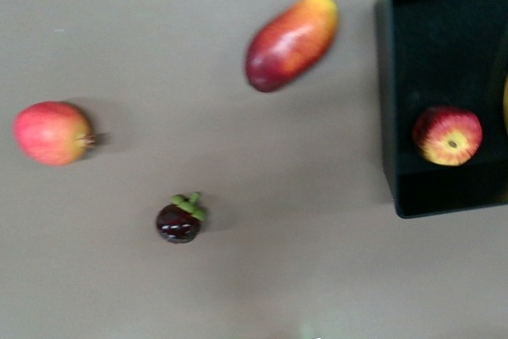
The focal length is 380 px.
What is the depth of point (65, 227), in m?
0.567
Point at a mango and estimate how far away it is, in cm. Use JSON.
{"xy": [291, 42], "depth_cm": 38.3}
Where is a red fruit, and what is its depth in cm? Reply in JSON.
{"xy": [52, 131], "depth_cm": 42.9}
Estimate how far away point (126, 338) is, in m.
0.677
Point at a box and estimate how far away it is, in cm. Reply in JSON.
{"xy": [410, 70], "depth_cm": 44.5}
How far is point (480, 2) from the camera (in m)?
0.408
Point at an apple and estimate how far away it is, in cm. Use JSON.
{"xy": [449, 135], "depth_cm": 41.9}
